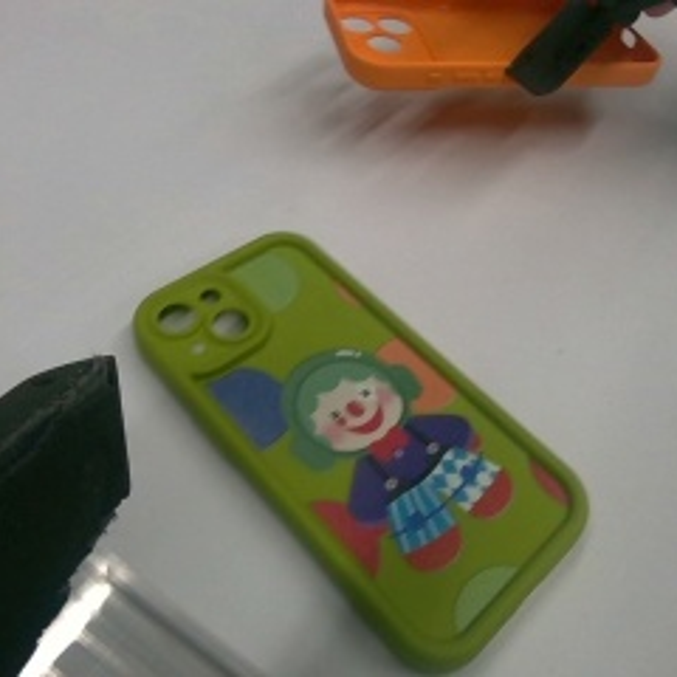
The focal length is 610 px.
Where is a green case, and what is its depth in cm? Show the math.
Position in the image: (421, 495)
Endpoints: (195, 274), (520, 599)
Size in the image = √((520 - 195)² + (599 - 274)²) = 460 px
Actual size ≈ 14.9 cm
Distance from the camera = focal length × actual size / size in the image = 610 × 14.9 / 460 = 19.8 cm
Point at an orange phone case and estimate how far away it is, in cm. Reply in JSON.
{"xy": [413, 43], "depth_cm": 28.7}
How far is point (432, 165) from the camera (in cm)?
29.8
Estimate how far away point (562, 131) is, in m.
0.33
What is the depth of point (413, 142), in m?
0.31
